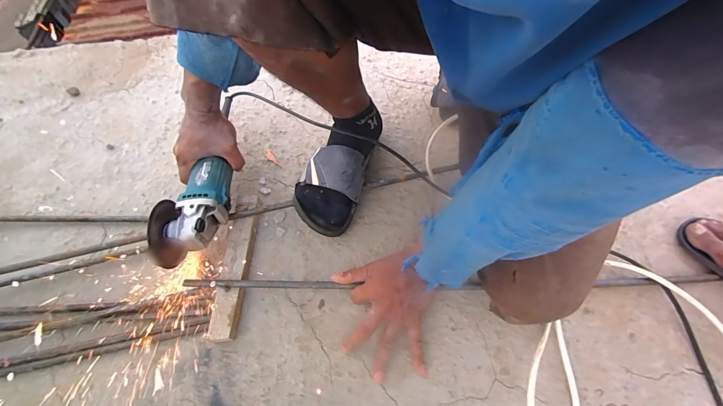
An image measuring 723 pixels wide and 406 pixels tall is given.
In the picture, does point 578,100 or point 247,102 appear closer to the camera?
point 578,100

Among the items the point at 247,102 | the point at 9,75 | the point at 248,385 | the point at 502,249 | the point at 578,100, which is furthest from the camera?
the point at 9,75

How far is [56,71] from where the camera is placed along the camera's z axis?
32.45 inches

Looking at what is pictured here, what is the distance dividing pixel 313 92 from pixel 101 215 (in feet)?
1.680

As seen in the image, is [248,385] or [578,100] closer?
[578,100]

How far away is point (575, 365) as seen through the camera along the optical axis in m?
0.449

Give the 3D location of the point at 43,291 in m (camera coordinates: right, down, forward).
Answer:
(-0.534, 0.149, 0.536)

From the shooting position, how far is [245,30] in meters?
0.241

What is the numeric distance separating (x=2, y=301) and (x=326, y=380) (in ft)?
1.831

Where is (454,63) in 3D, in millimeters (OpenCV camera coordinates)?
(86, -129, 294)

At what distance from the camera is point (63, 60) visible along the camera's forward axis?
2.786ft

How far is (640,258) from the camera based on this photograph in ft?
1.726

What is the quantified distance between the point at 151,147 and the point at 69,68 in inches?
16.03

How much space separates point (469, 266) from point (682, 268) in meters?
0.407

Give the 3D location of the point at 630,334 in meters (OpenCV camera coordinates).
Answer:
(0.397, 0.195, 0.471)

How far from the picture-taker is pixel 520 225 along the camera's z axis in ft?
0.905

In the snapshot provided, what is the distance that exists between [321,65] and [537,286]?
0.358 meters

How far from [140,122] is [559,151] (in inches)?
32.27

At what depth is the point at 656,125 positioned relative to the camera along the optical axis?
0.162 meters

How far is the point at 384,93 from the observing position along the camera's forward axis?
73.2 centimetres

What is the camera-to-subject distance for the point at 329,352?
47.0cm

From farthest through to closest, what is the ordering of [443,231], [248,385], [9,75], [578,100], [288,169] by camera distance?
1. [9,75]
2. [288,169]
3. [248,385]
4. [443,231]
5. [578,100]

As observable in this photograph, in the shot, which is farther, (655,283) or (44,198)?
(44,198)
